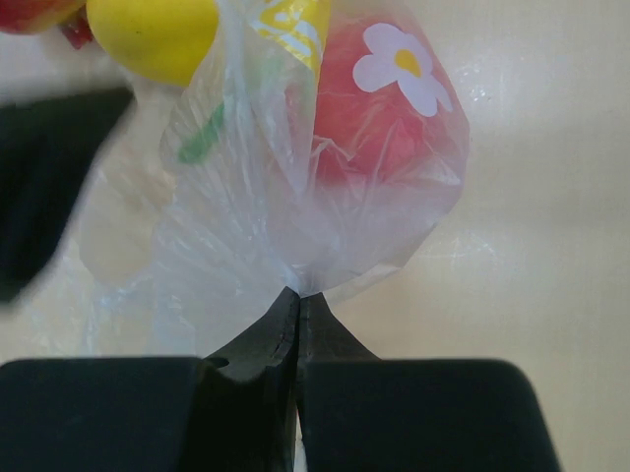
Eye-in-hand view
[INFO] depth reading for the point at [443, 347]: 23.9 centimetres
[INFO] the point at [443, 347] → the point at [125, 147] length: 23.0 centimetres
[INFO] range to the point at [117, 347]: 27.1 centimetres
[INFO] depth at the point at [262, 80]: 16.9 centimetres
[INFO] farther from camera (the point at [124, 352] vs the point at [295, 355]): the point at [124, 352]
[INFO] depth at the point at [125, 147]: 24.4 centimetres
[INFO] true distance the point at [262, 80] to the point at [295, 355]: 12.5 centimetres
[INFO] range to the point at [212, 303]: 23.8 centimetres
